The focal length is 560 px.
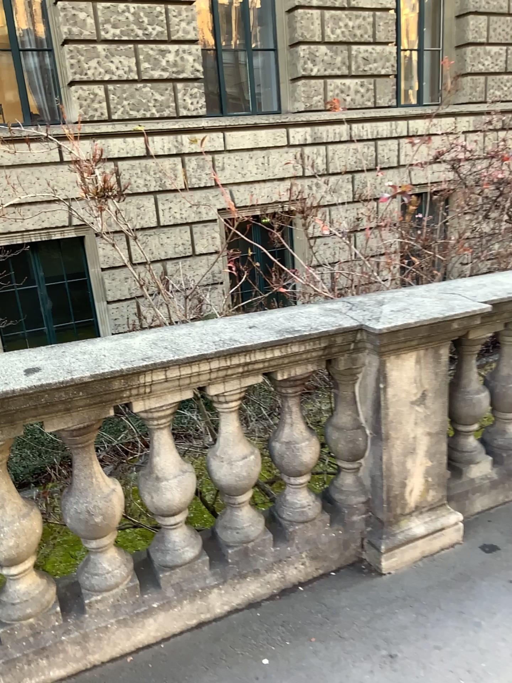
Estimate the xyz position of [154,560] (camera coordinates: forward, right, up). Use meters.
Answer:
(1.94, -0.35, -0.78)

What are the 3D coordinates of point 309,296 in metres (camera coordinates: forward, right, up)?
(2.44, 0.24, 0.16)

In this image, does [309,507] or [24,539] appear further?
[309,507]

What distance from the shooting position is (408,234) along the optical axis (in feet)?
8.15

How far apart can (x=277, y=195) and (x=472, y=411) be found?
61.3 inches

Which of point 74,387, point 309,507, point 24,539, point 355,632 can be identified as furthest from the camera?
point 309,507

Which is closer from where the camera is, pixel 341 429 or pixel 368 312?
pixel 368 312

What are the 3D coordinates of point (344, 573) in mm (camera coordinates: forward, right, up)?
(2244, 355, -954)

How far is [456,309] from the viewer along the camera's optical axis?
79.6 inches

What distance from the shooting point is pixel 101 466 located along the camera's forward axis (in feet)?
6.09

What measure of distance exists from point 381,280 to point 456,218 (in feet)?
2.29

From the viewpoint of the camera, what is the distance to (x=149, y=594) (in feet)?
6.34

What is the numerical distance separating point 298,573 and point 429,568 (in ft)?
1.74

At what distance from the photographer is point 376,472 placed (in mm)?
2195

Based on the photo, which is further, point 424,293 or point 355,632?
point 424,293

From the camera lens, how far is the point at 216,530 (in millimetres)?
2115

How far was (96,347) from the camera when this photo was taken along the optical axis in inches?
67.6

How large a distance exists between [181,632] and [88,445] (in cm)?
78

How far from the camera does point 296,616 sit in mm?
2033

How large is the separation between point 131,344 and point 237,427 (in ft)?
1.71

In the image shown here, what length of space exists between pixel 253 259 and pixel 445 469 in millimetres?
1323

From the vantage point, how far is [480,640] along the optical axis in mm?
1913

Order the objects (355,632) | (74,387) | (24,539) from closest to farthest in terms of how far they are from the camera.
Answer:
(74,387) → (24,539) → (355,632)
